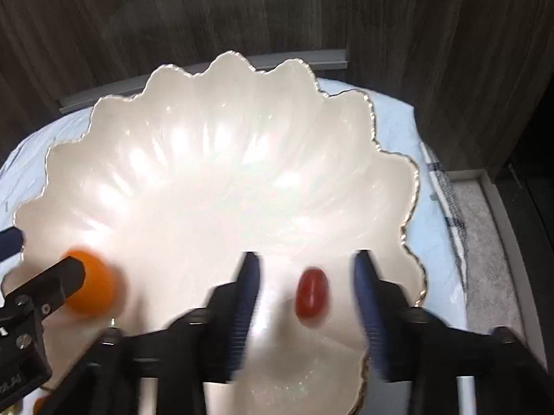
Q: Please tell me whether the bowl @ [197, 171] or the small dark red oval fruit is farther from the camera.
A: The bowl.
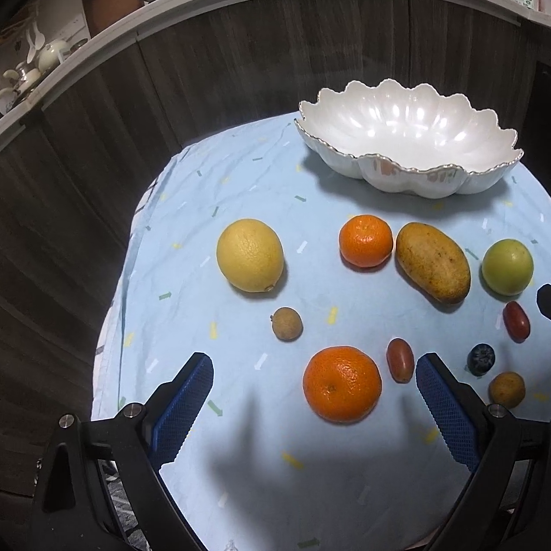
Q: Please tell me whether the white bowl or the light blue cloth is farther from the camera.
A: The white bowl.
